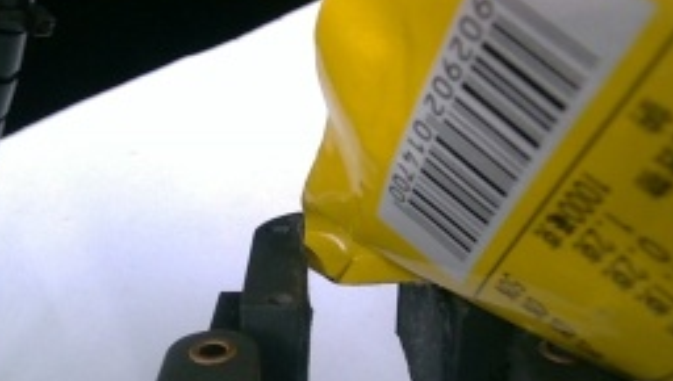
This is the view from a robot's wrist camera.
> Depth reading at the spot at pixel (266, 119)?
32.8 centimetres
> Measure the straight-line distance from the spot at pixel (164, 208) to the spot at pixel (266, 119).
8.0 centimetres
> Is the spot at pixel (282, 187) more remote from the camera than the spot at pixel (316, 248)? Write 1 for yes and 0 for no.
1
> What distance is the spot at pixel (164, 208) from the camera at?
28.9 centimetres
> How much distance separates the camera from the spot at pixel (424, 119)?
6.6 centimetres
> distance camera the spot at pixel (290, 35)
38.4 centimetres
